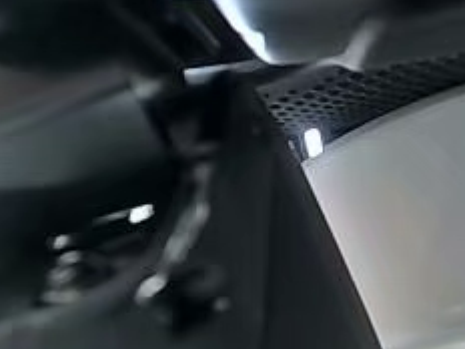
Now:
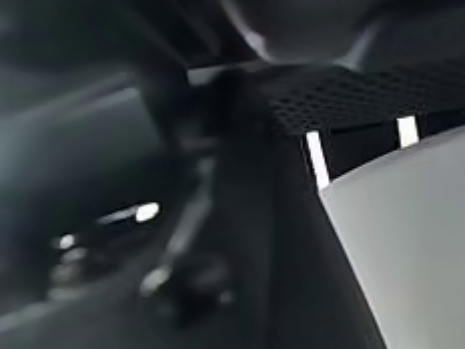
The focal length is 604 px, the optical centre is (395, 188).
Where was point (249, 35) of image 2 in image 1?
on the gripper
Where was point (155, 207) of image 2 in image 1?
moved
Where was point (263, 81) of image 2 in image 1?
on the gripper
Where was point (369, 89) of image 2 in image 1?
on the gripper
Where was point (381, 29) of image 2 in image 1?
on the gripper
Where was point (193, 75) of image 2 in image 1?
on the gripper
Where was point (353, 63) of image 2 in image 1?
on the gripper
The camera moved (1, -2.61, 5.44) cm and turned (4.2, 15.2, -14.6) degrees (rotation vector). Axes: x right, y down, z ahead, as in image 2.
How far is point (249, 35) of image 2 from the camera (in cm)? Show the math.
Match in image 1: it moves with the camera, so can't triangulate
Depth by eye: about 6.1 cm
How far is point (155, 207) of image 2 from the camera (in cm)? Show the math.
Match in image 1: it moved, so can't triangulate
Depth by eye: about 5.6 cm
